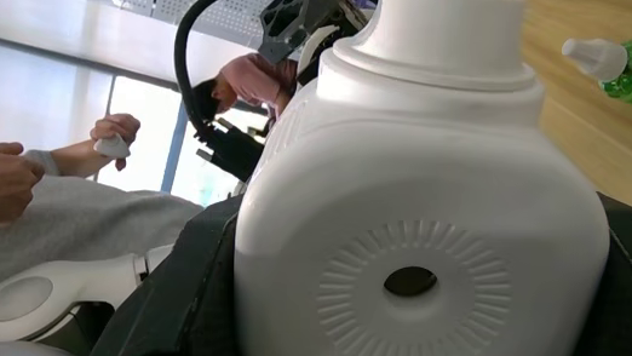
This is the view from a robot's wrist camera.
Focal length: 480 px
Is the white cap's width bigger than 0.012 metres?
yes
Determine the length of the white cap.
~0.040 metres
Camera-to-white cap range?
~0.313 metres
